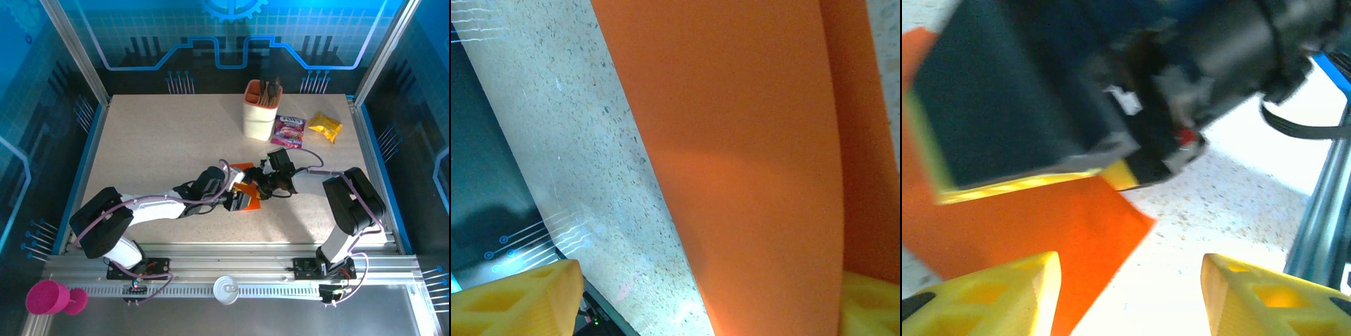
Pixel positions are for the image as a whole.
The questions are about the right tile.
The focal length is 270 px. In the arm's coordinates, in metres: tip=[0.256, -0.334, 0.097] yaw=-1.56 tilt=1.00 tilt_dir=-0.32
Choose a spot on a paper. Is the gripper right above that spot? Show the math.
Paper: pixel (1042, 224)
Going straight down, the gripper lands at: (1068, 279)
Offset right in the picture ≈ -0.019 m
Offset up in the picture ≈ 0.030 m
Picture right, in the arm's axes = (cos(yaw), sin(yaw)) = (cos(-1.56), sin(-1.56)) = (0.011, -1.000)
Picture up, in the arm's axes = (-sin(yaw), cos(yaw)) = (1.000, 0.011)
Move = offset right × picture right + offset up × picture up = -0.019 × (0.011, -1.000) + 0.030 × (1.000, 0.011) = (0.030, 0.019) m
Goal = tip + move = (0.256, -0.334) + (0.030, 0.019) = (0.286, -0.315) m
Length of the move = √(0.030² + 0.019²) = 0.036 m
Lined up (within 0.02 m)? 0.036 ≥ 0.02, so no
